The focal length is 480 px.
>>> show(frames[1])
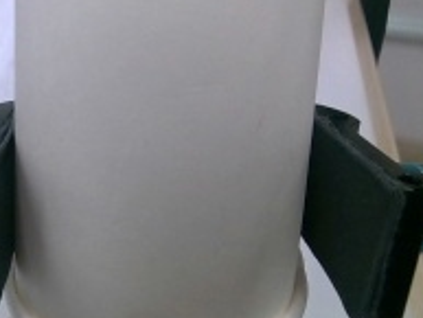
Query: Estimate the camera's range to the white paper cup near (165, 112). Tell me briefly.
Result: That's 7.2 centimeters.
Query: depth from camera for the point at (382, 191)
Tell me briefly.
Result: Close to 8.3 centimeters.
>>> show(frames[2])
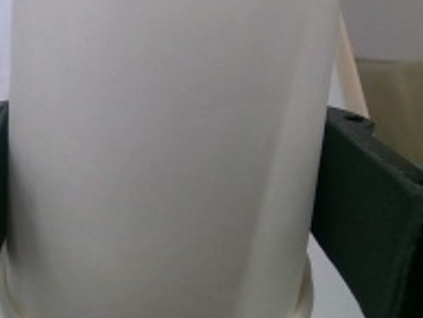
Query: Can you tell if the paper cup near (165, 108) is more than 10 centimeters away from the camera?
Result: No
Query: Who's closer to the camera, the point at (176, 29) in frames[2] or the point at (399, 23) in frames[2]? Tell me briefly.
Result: The point at (176, 29) in frames[2], by the look of it.
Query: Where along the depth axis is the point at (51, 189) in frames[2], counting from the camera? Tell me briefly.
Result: The camera is 7.8 centimeters from the point at (51, 189) in frames[2].
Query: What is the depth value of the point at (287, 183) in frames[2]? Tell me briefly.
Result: About 8.6 centimeters.
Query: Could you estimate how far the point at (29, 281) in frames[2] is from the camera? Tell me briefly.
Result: 8.6 centimeters, roughly.
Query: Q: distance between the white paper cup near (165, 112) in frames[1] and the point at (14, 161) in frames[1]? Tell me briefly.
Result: About 3.4 centimeters, straight-line.
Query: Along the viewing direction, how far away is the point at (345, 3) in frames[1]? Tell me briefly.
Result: 31.0 centimeters, roughly.
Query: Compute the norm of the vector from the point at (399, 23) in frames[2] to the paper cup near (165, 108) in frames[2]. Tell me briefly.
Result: Around 110.5 centimeters, point to point.
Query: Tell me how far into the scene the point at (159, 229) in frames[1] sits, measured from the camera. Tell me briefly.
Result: I'd say 7.8 centimeters.
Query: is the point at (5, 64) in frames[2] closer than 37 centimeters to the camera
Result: Yes
